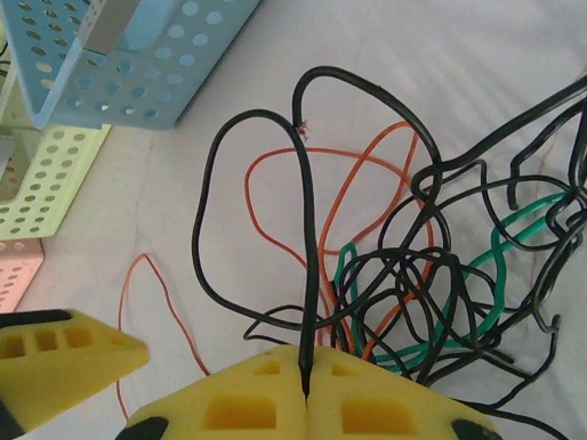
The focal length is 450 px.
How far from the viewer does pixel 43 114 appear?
0.230 metres

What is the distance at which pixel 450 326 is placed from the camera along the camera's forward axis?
16.5 cm

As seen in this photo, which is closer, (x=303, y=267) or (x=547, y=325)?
(x=547, y=325)

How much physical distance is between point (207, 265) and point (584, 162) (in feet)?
0.668

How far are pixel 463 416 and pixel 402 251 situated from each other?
11.3cm

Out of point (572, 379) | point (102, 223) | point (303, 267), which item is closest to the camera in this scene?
point (572, 379)

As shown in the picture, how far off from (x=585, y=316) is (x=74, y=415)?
16.28 inches

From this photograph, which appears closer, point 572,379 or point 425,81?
point 572,379

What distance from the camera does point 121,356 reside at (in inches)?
7.78

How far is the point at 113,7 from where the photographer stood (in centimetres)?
19.2

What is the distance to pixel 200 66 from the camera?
10.15 inches

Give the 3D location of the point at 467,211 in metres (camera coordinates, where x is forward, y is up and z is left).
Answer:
(0.169, 0.003, -0.066)

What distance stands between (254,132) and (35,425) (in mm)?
173

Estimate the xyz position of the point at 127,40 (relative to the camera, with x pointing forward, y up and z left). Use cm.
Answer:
(21.7, 8.8, 8.1)

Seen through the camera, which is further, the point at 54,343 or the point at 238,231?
the point at 238,231

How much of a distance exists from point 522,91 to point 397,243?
75mm

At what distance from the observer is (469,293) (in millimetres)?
168

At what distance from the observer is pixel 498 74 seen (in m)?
0.161

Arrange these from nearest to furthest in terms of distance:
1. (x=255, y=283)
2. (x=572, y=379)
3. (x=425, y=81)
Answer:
(x=572, y=379)
(x=425, y=81)
(x=255, y=283)

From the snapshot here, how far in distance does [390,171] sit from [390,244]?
0.031m

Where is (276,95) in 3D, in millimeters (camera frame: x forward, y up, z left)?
(236, 66, 9)

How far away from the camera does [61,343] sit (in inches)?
7.37

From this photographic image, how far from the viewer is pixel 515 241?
0.503 ft
